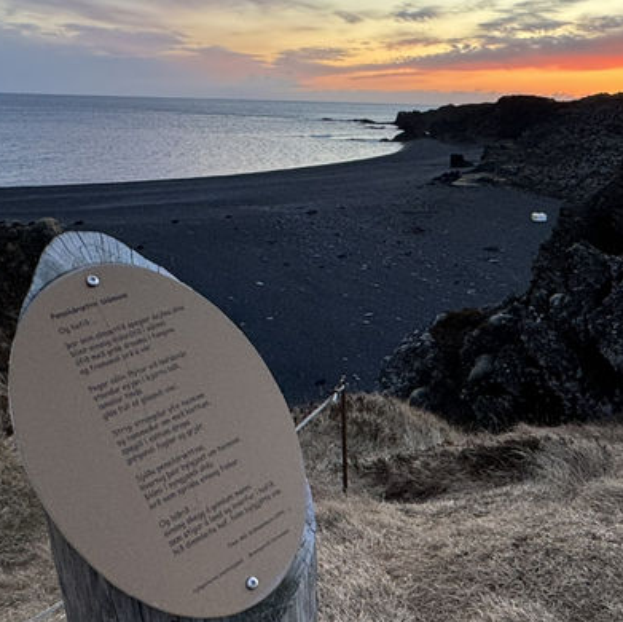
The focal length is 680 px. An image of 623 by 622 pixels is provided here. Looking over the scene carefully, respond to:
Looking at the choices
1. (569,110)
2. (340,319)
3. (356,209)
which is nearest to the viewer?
(340,319)

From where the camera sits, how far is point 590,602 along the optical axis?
13.2ft

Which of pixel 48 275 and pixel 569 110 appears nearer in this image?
pixel 48 275

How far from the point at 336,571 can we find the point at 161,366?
3.30m

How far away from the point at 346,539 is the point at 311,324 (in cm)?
958

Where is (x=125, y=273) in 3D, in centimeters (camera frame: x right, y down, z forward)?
(-49, -10, 183)

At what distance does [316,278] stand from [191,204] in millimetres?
11511

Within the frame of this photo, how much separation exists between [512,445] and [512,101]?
79.9 meters

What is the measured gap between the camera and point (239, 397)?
1.94 metres

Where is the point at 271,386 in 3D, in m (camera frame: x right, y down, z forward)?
(-0.12, 0.23, 2.05)

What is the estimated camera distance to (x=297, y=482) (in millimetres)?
1982

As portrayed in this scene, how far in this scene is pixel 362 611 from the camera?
162 inches

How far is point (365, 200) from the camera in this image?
29.9 metres

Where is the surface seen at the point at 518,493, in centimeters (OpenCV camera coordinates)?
(186, 164, 595)

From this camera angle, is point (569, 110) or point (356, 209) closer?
point (356, 209)

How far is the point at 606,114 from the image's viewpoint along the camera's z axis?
2191 inches

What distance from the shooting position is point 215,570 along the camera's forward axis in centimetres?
169

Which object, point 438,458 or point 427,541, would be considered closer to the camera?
point 427,541

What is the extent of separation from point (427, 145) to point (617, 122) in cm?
2213

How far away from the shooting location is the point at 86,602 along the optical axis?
1666 mm

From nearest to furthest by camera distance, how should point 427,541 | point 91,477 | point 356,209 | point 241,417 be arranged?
point 91,477, point 241,417, point 427,541, point 356,209

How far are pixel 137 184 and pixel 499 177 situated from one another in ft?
62.1

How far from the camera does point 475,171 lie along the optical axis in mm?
39734
